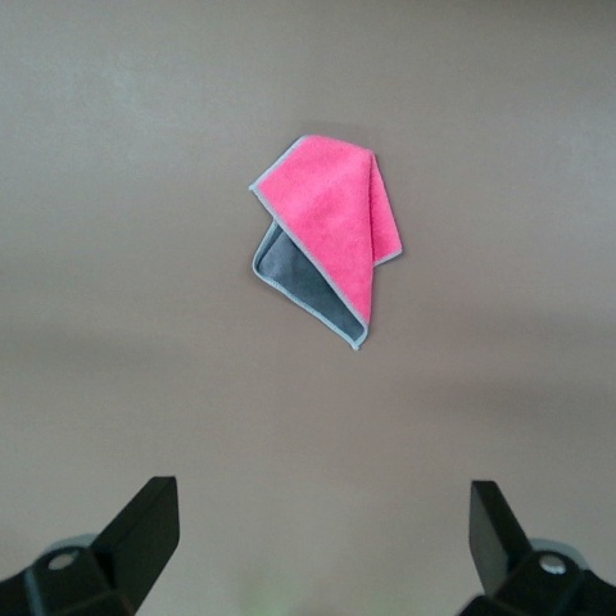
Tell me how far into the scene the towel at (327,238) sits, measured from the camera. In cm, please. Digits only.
54.2

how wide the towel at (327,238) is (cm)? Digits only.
16.3

